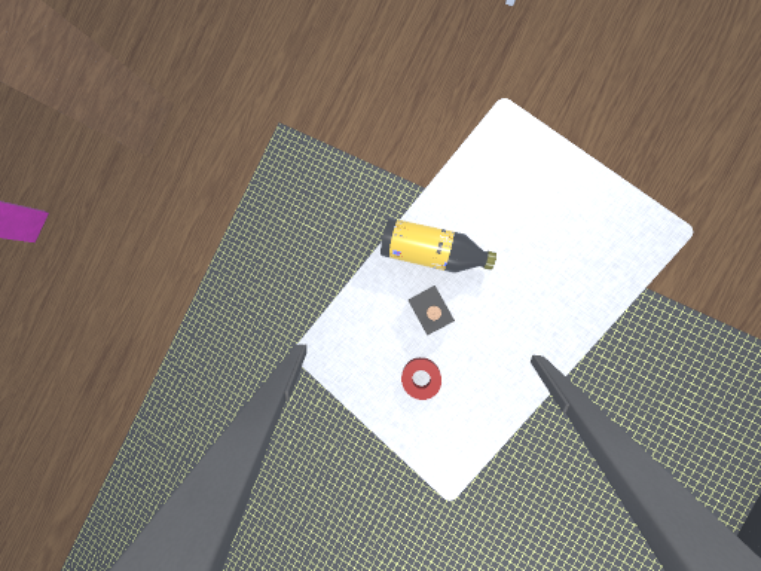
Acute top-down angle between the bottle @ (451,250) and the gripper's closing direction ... 11 deg
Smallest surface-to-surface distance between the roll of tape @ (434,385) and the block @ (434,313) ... 4.5 centimetres
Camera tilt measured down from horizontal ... 82 deg
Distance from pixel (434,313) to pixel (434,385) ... 13.1 centimetres
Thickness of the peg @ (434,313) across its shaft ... 2.3 centimetres
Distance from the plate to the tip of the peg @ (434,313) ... 0.9 centimetres
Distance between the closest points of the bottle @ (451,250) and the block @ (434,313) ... 2.7 centimetres
